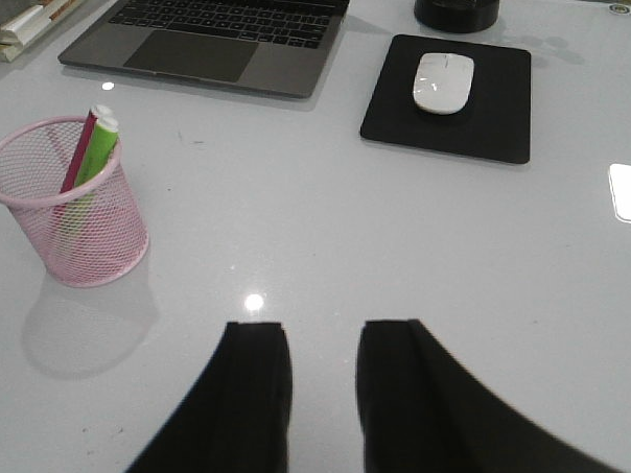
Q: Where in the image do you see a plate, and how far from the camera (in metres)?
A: not in this picture
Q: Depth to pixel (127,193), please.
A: 0.385 meters
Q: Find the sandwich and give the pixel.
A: no sandwich visible
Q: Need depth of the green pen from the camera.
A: 0.356 meters
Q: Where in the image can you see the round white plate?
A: not in the image
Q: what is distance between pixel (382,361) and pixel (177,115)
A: 0.498 meters
